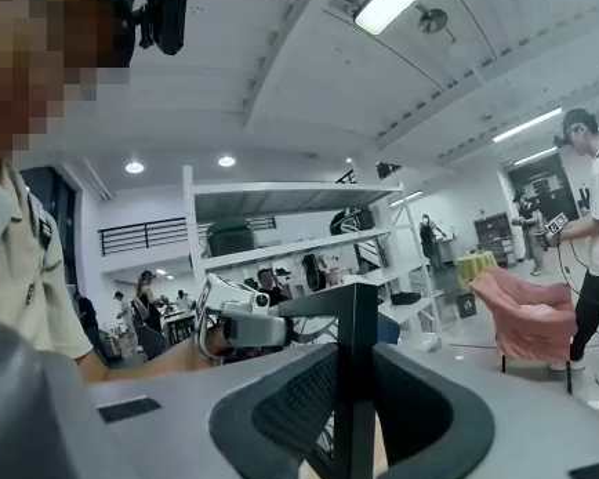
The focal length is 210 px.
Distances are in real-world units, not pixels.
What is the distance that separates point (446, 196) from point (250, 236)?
17.534 feet

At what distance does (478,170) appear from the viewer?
12.242ft

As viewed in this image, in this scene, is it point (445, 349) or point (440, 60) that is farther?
point (445, 349)

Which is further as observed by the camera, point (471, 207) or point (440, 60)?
point (471, 207)

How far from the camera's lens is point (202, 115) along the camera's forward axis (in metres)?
1.922

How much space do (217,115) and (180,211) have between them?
5993 mm

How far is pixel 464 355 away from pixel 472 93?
118.11 inches

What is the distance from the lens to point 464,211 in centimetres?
416.3

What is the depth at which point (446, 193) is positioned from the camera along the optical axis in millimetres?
4528

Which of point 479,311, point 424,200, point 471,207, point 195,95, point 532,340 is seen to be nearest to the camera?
point 532,340

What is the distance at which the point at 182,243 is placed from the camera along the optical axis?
7.098 m

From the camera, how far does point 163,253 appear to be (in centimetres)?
679.3

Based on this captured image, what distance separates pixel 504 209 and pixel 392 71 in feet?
14.228

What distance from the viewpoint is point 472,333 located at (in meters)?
1.771

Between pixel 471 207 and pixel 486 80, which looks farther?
pixel 471 207

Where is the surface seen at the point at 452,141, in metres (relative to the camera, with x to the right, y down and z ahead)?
(2.853, -1.976, 3.078)

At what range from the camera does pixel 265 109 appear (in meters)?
2.071

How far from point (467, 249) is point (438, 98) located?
403.8 cm

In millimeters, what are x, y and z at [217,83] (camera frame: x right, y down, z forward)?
(-786, -1334, 1592)

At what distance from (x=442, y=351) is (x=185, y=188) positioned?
2.768m

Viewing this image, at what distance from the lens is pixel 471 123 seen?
2445mm

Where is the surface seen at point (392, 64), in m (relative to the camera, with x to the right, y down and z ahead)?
(0.797, -1.739, 1.522)

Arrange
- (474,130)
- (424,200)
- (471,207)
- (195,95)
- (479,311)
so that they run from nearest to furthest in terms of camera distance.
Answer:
(195,95) → (479,311) → (474,130) → (471,207) → (424,200)
